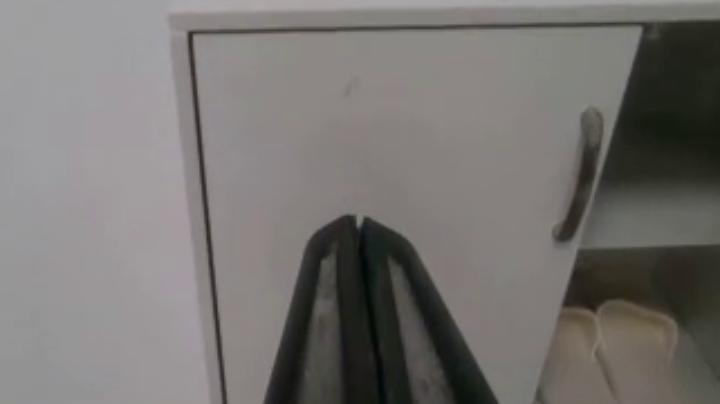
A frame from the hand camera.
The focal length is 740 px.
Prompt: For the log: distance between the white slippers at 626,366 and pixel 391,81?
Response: Roughly 451 millimetres.

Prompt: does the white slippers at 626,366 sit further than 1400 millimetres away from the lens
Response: No

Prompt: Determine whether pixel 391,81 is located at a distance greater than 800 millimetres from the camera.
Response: No

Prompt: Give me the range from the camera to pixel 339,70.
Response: Around 375 millimetres.

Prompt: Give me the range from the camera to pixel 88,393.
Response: 838 millimetres or so.

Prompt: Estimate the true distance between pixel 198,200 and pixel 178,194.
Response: That's roughly 317 millimetres.

